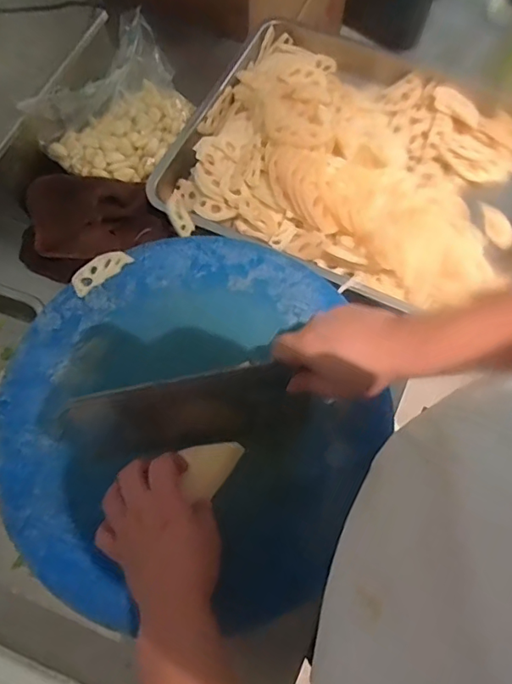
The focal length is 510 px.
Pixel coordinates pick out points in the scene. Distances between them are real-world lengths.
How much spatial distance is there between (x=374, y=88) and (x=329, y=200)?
0.27 meters

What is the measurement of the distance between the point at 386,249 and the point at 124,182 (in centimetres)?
36.1

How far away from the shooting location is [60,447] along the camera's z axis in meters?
0.54

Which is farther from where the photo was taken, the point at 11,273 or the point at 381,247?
the point at 11,273

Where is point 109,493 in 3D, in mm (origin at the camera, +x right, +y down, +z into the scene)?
(-131, 135, 465)

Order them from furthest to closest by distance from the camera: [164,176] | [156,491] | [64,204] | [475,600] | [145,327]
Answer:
1. [164,176]
2. [64,204]
3. [145,327]
4. [156,491]
5. [475,600]

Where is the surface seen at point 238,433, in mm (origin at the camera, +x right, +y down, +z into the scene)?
(-19, 97, 555)

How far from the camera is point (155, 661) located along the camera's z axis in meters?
0.36

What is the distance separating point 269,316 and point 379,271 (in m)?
0.17

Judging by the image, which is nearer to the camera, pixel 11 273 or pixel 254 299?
pixel 254 299

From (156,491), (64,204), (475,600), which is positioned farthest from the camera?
(64,204)

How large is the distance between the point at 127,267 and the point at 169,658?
1.323 feet

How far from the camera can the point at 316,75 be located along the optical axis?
0.74m

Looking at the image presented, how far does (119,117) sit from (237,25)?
0.27 metres

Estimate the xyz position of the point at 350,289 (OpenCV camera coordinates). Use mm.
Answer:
(115, -64, 630)

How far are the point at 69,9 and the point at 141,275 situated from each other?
370 millimetres

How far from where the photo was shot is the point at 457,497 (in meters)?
0.27

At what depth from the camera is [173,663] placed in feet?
1.17

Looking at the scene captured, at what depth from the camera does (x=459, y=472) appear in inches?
11.04

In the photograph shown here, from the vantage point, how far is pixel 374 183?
662 millimetres

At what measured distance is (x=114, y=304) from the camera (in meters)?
0.59

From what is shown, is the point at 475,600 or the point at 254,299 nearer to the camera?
the point at 475,600

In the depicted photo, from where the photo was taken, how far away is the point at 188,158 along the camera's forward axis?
28.84 inches
